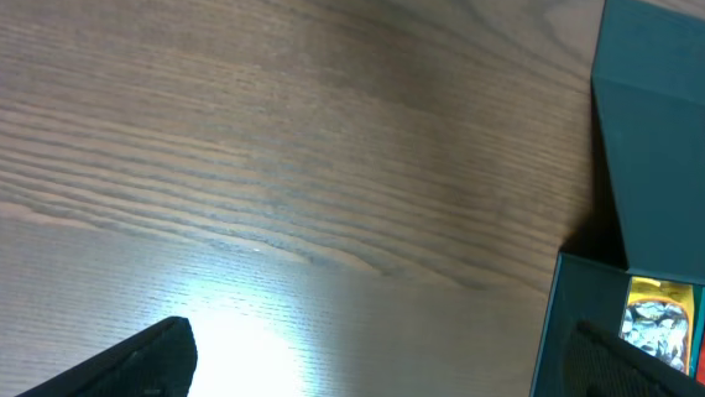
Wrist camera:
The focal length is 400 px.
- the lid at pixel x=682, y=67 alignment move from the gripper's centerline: right 11.6 in, up 0.6 in
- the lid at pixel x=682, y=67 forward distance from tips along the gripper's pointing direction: 13.0 in
